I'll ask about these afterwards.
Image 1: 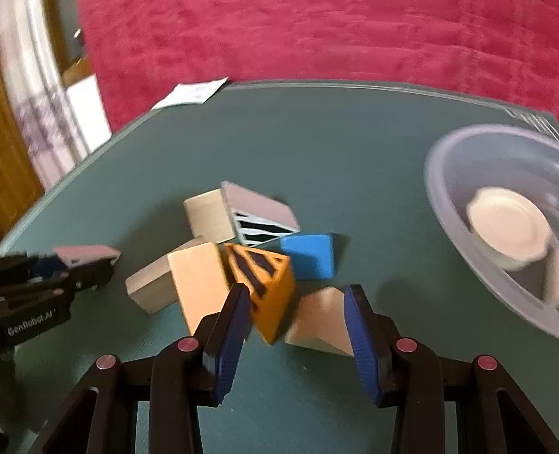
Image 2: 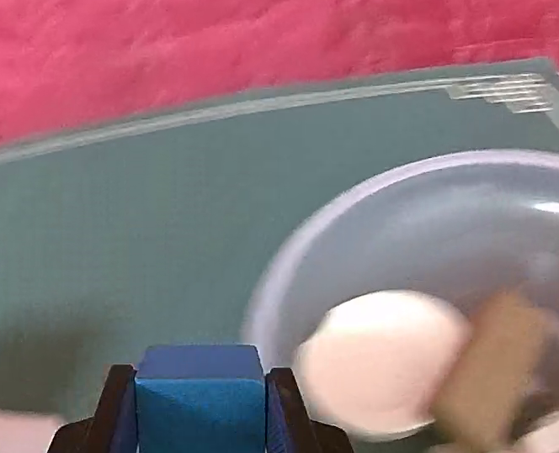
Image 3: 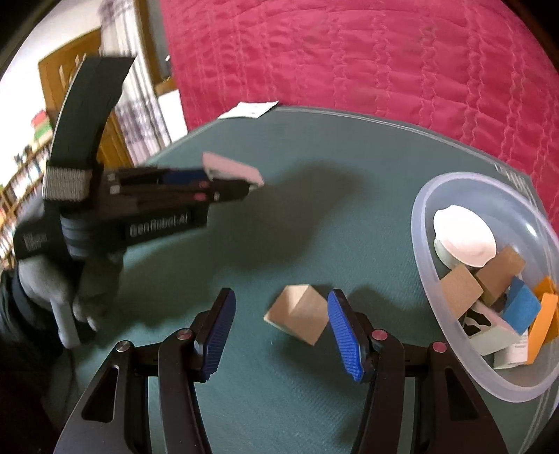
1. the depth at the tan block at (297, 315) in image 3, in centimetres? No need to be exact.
12 cm, roughly.
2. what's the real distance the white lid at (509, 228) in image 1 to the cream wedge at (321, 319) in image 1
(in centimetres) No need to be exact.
Close to 13 cm.
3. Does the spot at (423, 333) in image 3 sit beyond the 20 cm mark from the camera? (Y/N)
N
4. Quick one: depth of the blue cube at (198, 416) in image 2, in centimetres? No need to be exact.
Approximately 11 cm.
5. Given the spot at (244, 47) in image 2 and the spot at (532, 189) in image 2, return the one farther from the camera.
It's the spot at (244, 47) in image 2.
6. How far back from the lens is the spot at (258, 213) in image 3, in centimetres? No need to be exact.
It's about 21 cm away.
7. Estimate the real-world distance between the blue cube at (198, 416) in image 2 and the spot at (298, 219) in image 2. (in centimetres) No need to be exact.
It's about 20 cm.
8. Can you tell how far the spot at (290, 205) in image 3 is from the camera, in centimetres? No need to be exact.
Its depth is about 21 cm.
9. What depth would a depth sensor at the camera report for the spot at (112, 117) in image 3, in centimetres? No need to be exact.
It's about 143 cm away.
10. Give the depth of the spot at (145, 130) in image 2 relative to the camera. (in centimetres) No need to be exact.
Around 45 cm.
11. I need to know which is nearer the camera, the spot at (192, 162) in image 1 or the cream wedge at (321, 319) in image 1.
The cream wedge at (321, 319) in image 1, I think.
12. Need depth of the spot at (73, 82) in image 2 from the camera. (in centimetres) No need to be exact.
Its depth is about 48 cm.
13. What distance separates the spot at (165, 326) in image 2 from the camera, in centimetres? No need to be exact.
26 cm, roughly.
